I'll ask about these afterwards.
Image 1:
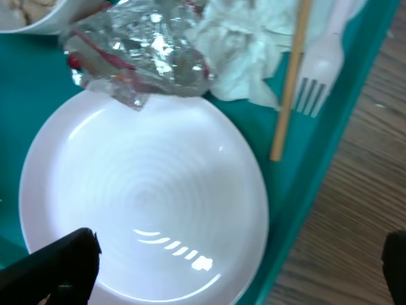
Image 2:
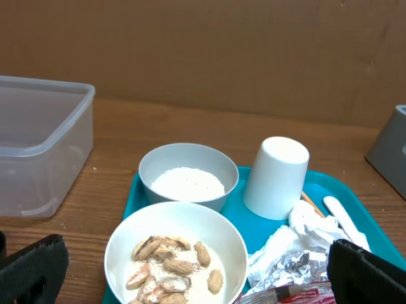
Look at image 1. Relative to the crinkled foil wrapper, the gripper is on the right.
